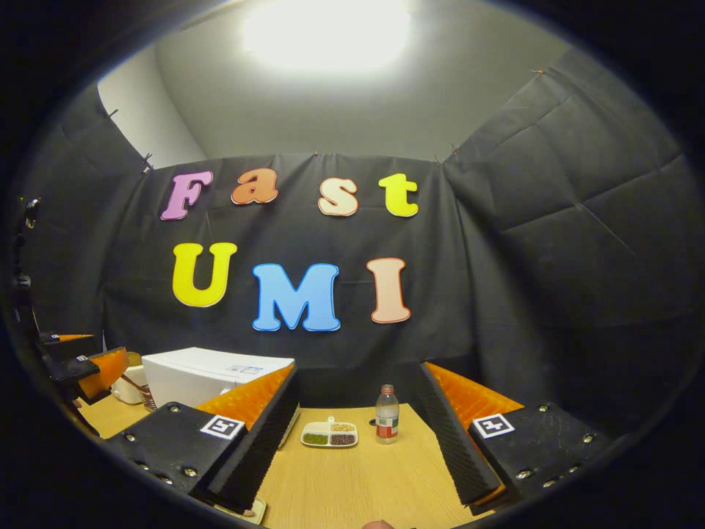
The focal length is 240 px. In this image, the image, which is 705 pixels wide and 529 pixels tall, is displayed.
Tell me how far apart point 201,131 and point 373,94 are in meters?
1.91

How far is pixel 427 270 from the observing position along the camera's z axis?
3.074ft

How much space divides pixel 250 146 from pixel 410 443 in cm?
307.2

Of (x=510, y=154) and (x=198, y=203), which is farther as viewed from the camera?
(x=198, y=203)

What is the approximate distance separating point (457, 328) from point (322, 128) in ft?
7.87

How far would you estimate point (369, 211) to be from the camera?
103.6 cm

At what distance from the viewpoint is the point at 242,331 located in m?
0.84

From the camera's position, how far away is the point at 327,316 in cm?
87.5

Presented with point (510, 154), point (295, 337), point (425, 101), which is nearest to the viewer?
point (510, 154)

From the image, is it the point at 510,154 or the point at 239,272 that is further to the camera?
the point at 239,272

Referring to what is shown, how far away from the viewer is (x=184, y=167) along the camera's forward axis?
107.2cm

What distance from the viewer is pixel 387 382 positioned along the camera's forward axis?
2.631 ft

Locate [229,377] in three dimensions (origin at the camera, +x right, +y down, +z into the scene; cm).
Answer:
(-28.6, 29.1, 43.1)

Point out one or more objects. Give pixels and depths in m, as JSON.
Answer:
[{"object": "food tray", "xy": [329, 433], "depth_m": 0.487}]

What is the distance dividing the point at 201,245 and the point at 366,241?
75.3 cm

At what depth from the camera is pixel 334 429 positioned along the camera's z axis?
0.51 meters

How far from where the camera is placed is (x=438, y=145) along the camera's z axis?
215.7 cm

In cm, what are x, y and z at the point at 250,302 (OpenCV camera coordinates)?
(-41.0, 17.0, 87.5)
